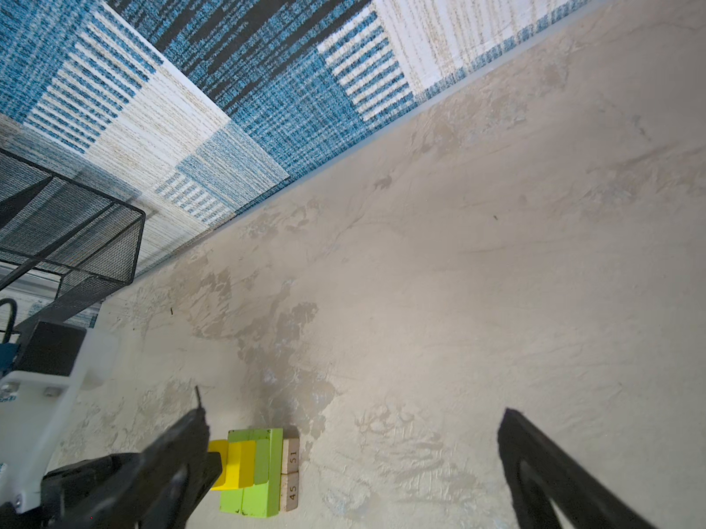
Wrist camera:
Operator: Compute the depth of pixel (202, 340) in camera coordinates.
Options: 291mm | 200mm | 423mm
Robot: 423mm
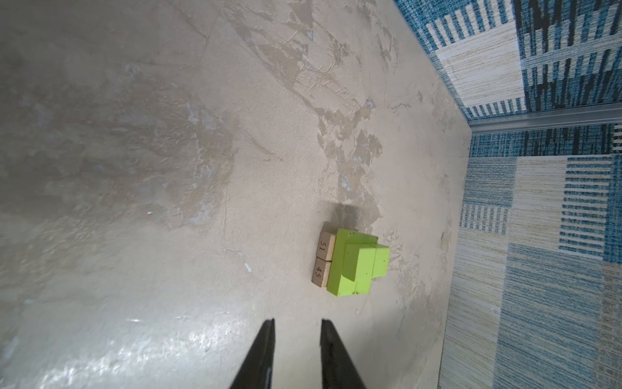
Operator: Compute the depth of pixel (208, 84) in camera coordinates.
Options: 148mm | 74mm
Robot: 148mm
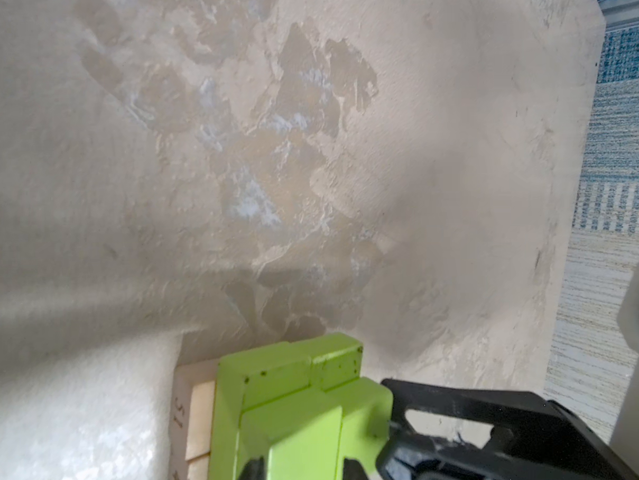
Operator: Compute the depth of pixel (130, 259) in camera coordinates.
Options: 71mm | 162mm | 107mm | 244mm
Robot: 107mm
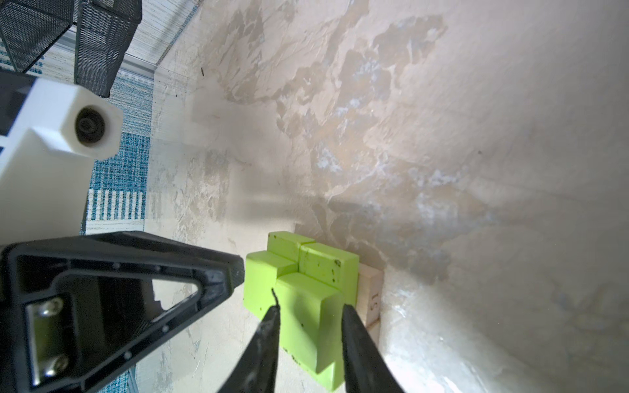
Operator: Compute the depth of pixel (454, 48) in camera coordinates.
Options: 51mm | 102mm
Robot: 102mm
